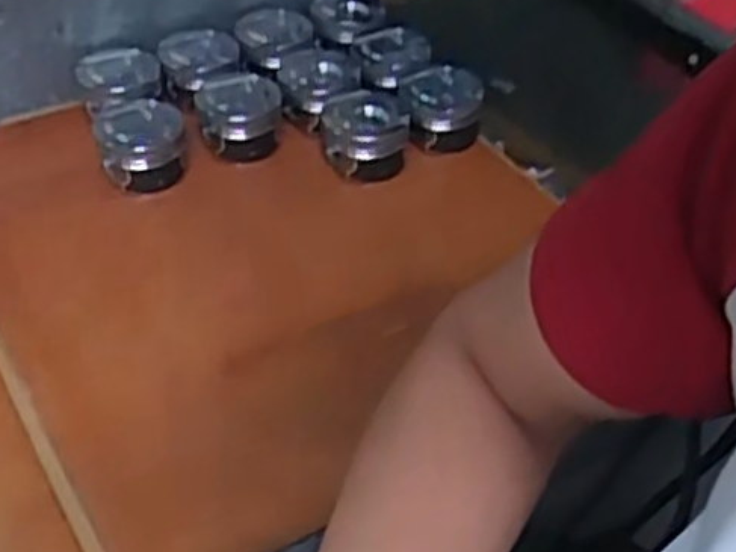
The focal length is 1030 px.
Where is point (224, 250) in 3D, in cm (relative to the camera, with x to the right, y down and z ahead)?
(-12.6, -2.3, 89.9)

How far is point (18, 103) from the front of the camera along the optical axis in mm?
1027

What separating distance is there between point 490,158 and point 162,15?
0.365m

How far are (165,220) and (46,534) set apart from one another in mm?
334

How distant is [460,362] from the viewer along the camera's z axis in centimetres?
43.2

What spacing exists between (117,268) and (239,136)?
180 mm

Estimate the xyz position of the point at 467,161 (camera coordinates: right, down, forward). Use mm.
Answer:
(96, -111, 998)

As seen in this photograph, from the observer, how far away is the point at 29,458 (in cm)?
72.4

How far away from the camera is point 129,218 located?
0.921 metres

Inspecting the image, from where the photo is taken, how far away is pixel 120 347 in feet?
2.635

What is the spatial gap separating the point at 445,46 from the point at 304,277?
1069mm

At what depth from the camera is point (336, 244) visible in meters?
0.910

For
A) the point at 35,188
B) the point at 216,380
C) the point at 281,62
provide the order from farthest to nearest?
the point at 281,62 → the point at 35,188 → the point at 216,380

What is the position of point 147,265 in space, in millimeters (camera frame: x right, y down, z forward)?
(-189, -9, 874)

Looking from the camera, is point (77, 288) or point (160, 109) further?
point (160, 109)

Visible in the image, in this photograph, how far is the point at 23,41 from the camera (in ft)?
3.217

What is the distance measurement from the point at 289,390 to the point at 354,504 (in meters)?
0.396

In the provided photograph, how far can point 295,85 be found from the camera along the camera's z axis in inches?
39.64

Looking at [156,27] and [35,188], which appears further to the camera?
[156,27]

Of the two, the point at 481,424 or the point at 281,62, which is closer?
the point at 481,424

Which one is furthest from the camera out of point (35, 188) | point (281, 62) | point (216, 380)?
point (281, 62)

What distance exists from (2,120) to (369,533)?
0.774 m

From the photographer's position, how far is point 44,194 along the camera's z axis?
91.0cm
